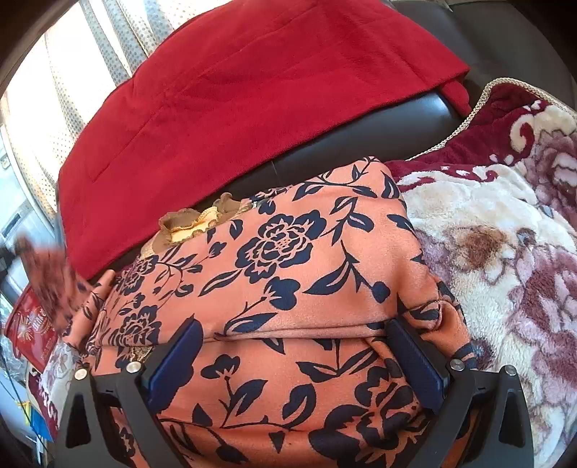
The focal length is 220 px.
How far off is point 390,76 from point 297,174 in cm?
20.9

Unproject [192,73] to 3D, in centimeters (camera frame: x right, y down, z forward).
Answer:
(-18.9, -33.3, 29.0)

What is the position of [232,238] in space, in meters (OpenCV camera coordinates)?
(-0.052, -0.007, 0.188)

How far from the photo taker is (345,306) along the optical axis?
0.339 feet

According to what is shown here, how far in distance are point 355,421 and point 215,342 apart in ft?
0.297

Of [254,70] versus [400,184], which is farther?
[254,70]

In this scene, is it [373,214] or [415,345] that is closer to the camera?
[415,345]

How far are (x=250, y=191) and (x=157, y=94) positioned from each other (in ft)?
1.078

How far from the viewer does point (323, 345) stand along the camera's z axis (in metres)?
0.100

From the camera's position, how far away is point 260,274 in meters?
0.139

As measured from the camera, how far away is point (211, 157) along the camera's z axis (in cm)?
30.8

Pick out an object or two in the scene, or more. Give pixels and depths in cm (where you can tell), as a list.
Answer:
- orange floral garment (289, 288): 12.1 cm
- plush floral blanket (505, 259)

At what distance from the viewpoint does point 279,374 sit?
9.3 centimetres

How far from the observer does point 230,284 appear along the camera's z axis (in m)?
0.142

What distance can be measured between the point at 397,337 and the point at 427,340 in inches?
0.58

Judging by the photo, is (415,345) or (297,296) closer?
(415,345)

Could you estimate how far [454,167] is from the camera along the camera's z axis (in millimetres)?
186

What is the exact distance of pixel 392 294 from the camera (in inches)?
3.89
